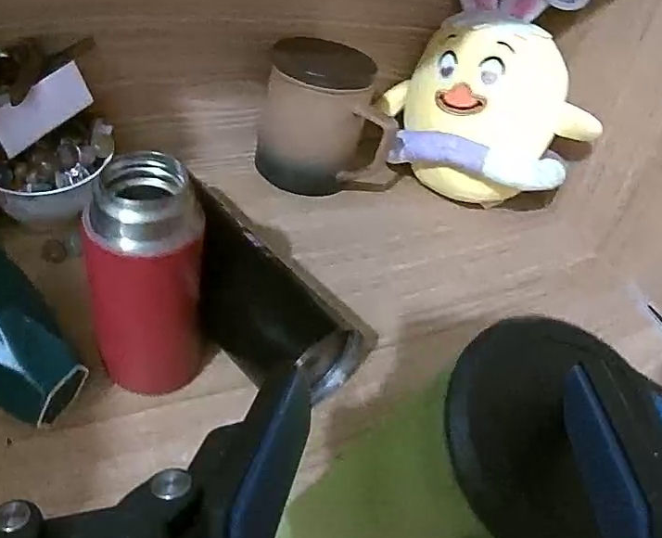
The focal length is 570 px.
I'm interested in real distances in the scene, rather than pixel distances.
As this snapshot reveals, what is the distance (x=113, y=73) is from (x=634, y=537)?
465 mm

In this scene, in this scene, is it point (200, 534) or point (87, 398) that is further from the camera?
point (87, 398)

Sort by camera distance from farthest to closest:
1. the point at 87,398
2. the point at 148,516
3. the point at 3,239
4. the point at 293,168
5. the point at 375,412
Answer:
1. the point at 293,168
2. the point at 3,239
3. the point at 375,412
4. the point at 87,398
5. the point at 148,516

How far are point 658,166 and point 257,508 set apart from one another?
1.597 ft

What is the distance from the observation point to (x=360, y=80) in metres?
0.439

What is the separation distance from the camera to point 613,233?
502 mm

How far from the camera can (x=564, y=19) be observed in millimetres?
498

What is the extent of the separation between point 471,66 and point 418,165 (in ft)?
0.341

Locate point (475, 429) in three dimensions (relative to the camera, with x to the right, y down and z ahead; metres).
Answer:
(0.027, 0.031, 0.105)

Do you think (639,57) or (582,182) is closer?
(639,57)

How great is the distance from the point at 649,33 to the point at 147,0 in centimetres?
43.1

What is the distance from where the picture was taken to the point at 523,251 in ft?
1.650

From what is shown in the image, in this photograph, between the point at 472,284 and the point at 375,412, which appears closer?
the point at 375,412

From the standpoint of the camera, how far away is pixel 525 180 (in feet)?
1.507

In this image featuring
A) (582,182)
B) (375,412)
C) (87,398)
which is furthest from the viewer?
(582,182)

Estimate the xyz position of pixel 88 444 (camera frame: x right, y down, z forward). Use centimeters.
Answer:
(-13.5, 9.5, 28.0)

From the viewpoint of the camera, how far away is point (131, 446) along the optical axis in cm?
28.6

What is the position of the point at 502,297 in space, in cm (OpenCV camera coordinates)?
(13.8, 2.4, 44.6)

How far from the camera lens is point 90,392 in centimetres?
30.6

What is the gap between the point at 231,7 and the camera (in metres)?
0.436

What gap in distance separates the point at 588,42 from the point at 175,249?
1.453ft

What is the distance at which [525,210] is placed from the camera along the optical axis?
561 mm

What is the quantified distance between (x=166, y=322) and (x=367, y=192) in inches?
11.44
